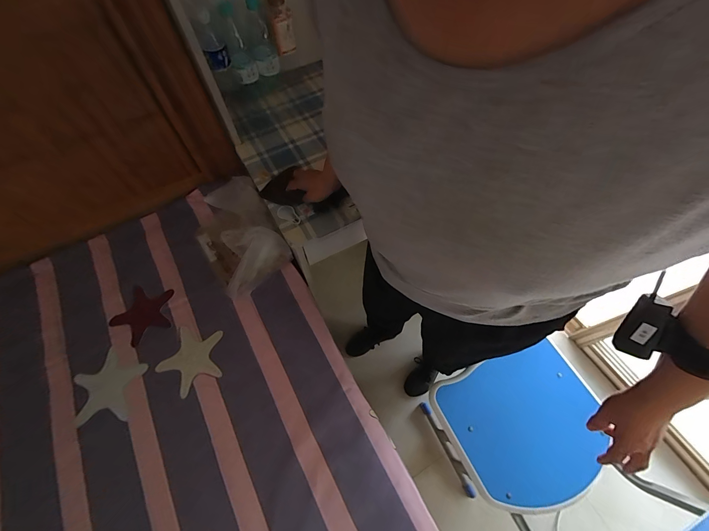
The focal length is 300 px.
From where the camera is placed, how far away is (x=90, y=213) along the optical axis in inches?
31.60

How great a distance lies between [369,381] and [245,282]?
0.625 meters

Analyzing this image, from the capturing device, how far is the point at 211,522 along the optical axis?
0.608m

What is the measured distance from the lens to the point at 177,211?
103.0cm

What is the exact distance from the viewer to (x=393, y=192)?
25.2cm

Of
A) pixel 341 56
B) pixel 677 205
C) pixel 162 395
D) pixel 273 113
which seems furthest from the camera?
pixel 273 113

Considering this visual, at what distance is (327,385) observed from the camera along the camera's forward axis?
72.2cm

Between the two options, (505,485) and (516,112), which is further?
(505,485)

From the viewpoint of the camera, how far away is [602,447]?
71.8 cm

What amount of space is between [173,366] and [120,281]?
30.7 cm

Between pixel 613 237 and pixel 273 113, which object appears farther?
pixel 273 113

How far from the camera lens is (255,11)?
716mm

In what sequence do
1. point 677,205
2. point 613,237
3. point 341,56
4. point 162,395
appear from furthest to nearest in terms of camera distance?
point 162,395, point 341,56, point 613,237, point 677,205

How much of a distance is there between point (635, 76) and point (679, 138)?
3.3cm

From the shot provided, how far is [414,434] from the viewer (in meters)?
1.097

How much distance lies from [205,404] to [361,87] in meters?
0.747

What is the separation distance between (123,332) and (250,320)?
328 millimetres

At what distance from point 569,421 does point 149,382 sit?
41.53 inches

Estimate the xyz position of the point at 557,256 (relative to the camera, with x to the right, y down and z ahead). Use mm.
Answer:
(125, -5, 185)

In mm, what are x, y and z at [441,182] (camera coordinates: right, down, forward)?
(62, -59, 213)

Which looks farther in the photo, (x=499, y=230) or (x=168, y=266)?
(x=168, y=266)

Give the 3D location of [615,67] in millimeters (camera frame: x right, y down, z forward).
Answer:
(112, -85, 128)

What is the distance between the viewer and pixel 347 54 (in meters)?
0.216
